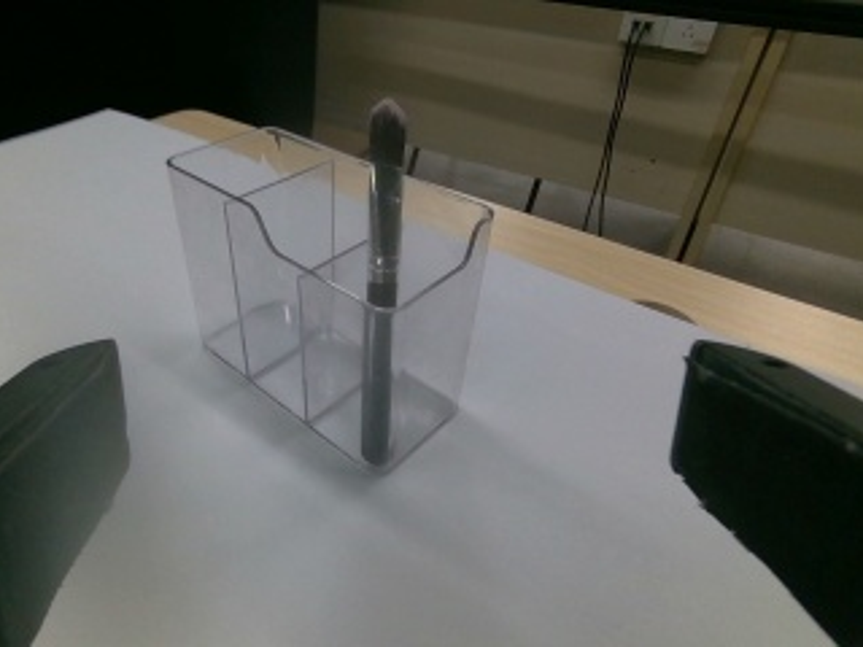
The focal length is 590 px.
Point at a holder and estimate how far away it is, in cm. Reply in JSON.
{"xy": [327, 289], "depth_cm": 20.1}
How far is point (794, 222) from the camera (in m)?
1.20
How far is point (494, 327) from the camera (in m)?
0.32
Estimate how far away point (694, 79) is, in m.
1.18
